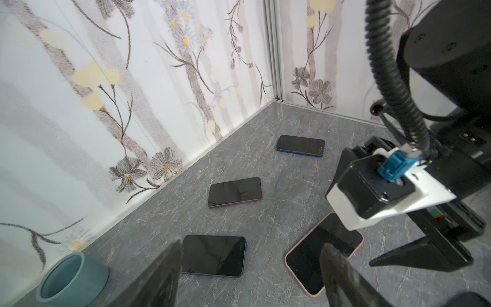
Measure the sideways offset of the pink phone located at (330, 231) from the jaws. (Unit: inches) 6 to the right
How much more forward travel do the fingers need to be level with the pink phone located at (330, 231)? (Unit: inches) 7
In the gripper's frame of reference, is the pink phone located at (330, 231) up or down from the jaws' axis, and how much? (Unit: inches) 8 down
